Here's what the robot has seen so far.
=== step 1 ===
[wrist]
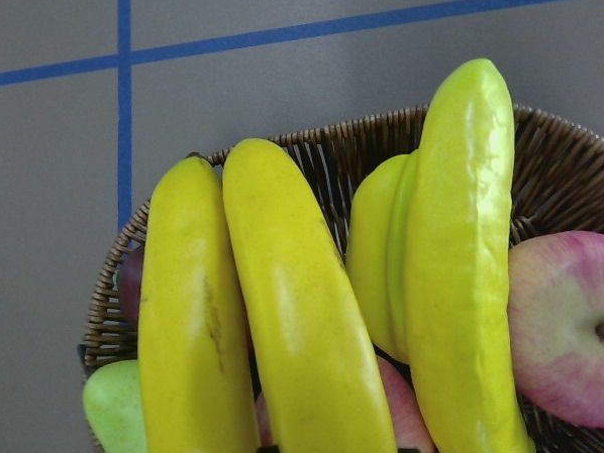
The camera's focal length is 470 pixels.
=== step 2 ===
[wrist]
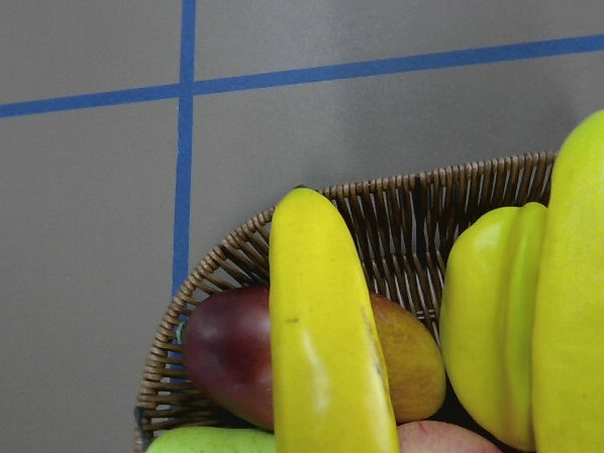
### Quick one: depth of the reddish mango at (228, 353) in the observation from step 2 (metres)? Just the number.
0.209

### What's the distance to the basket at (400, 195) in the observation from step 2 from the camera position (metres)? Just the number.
0.232

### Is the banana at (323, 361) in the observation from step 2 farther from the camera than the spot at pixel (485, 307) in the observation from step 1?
no

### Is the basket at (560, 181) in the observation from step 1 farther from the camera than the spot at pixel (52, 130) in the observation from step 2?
no

